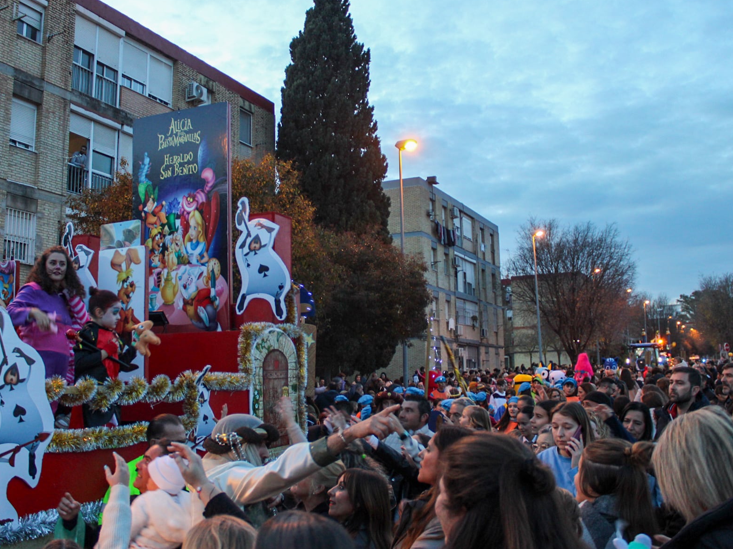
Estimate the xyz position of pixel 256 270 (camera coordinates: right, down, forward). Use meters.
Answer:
(-1.84, -0.06, 11.40)

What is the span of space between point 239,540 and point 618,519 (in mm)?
2082

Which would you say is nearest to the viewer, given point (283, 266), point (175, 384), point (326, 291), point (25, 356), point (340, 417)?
point (340, 417)

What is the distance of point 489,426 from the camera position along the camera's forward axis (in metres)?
6.11

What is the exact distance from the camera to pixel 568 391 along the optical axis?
11.5 meters

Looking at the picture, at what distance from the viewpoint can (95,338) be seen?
7.79m

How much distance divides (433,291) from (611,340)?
11774mm

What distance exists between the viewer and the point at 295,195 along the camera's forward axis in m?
21.4

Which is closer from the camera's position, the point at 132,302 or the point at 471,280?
the point at 132,302

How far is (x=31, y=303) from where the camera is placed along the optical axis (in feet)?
23.5

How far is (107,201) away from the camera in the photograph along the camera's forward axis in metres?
18.1

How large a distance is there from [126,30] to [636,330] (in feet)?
214

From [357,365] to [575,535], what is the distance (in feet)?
77.9

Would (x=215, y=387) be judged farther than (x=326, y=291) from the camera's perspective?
No

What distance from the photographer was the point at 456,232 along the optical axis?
144ft

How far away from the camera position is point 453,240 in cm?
4261

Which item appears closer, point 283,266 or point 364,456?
point 364,456

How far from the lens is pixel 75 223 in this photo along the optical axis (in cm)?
1820

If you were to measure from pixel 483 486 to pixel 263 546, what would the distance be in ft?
2.57

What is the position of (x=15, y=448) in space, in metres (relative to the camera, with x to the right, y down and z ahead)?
(-3.04, 1.51, 5.89)

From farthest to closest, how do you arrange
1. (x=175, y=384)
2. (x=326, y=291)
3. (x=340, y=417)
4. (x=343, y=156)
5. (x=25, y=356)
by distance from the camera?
(x=343, y=156), (x=326, y=291), (x=175, y=384), (x=25, y=356), (x=340, y=417)

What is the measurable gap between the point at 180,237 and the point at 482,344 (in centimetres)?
3655

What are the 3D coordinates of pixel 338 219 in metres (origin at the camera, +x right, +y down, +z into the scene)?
(-1.18, -2.28, 28.19)
